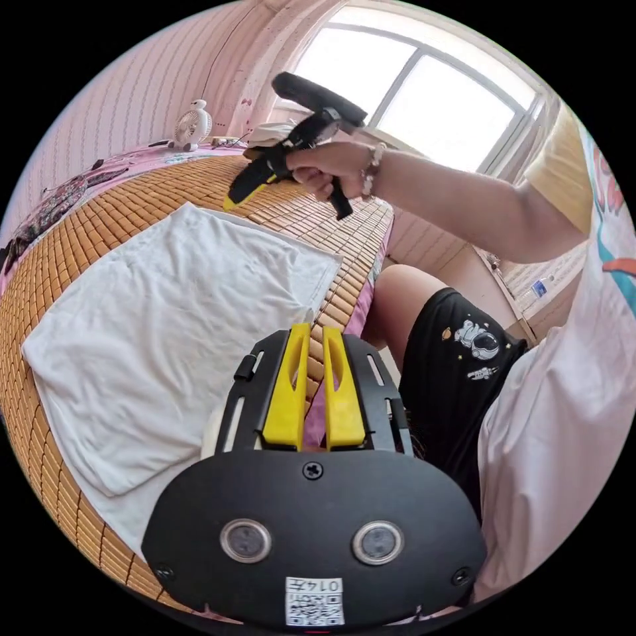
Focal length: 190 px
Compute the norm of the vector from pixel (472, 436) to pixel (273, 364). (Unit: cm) Around 22.5 centimetres, point to point.
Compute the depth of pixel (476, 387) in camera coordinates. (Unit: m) The depth is 0.171 metres.
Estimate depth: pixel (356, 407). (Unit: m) Maybe 0.071 metres.
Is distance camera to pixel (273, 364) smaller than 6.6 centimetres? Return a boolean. False
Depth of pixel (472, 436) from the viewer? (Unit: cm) About 14.3 centimetres.
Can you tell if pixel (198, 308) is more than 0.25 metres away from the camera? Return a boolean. False
